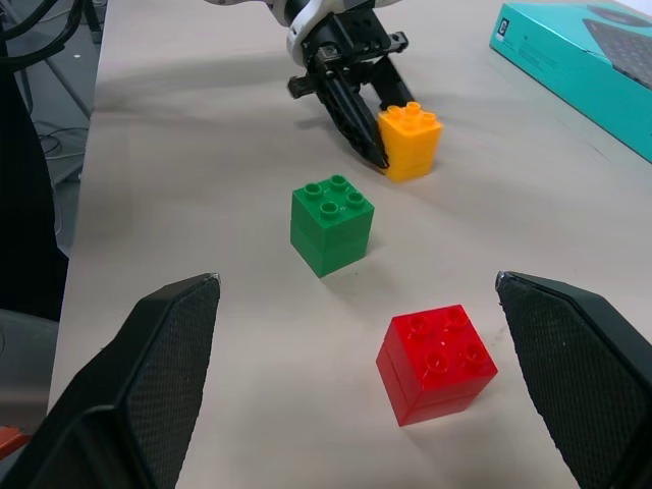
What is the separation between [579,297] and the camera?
76mm

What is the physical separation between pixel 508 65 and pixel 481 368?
40.2cm

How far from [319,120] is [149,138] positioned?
0.412 feet

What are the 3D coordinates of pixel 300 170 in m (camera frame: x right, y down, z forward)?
(-0.015, -0.048, 0.269)

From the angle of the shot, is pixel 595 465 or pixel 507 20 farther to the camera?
pixel 507 20

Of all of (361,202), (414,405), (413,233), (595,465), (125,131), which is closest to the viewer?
(595,465)

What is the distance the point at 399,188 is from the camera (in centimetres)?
26.4

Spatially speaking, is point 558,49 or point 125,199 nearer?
point 125,199

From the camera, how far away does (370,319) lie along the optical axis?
192 mm

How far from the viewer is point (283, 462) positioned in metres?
0.144

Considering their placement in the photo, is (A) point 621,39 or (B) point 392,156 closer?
(B) point 392,156

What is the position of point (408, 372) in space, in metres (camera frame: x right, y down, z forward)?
(0.030, 0.045, 0.140)

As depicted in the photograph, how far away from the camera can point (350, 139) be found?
0.891ft

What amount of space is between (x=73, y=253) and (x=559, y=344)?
219 mm

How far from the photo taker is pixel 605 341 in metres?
0.066

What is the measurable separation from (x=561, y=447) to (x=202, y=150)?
0.259m

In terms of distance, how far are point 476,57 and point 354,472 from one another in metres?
0.436

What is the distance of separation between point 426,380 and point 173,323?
0.091 meters

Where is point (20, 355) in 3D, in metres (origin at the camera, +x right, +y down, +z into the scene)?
(-0.249, 0.093, 0.332)

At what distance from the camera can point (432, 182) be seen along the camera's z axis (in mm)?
271

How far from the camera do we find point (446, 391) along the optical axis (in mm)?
136

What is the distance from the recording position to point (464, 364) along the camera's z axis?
137 millimetres

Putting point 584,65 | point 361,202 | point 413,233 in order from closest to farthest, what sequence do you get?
point 361,202
point 413,233
point 584,65
